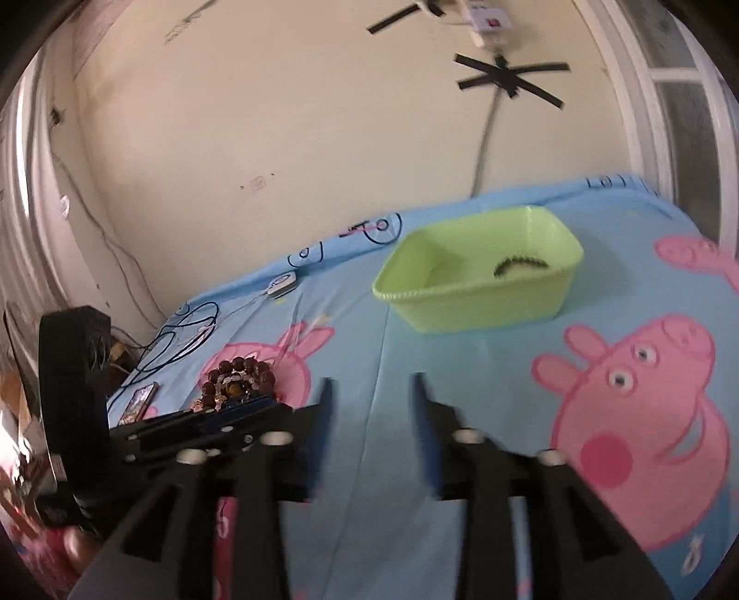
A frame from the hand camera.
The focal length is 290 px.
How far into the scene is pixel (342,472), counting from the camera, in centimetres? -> The camera is 15.8 centimetres from pixel (342,472).
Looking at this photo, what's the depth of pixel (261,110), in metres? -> Estimated at 0.402 metres.
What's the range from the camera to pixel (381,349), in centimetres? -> About 25.1 centimetres.
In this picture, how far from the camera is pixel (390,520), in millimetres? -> I'd say 122 millimetres.
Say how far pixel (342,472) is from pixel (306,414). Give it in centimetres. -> My estimate is 9.0 centimetres.
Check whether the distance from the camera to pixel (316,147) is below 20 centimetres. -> No
